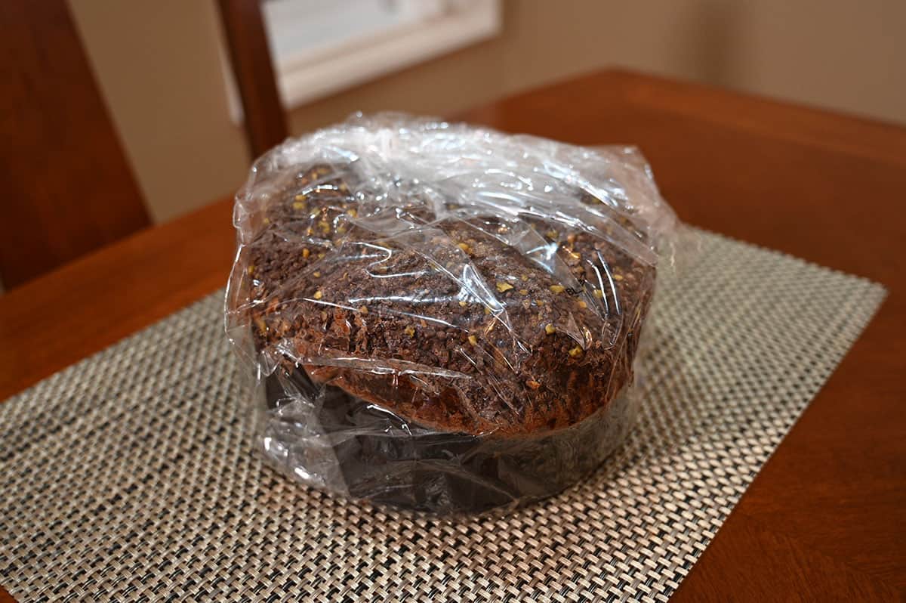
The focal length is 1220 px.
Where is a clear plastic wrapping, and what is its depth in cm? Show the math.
Position in the image: (443, 307)
Edge pixels: (229, 325), (653, 289)
Size in pixels = √((653 − 229)² + (325 − 289)²) = 426 px
True size ≈ 20.5 cm
Distance = focal length × true size / size in pixels = 1220 × 20.5 / 426 = 58.7 cm
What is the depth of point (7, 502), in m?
0.612
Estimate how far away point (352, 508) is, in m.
0.600
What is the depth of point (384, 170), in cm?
66.6
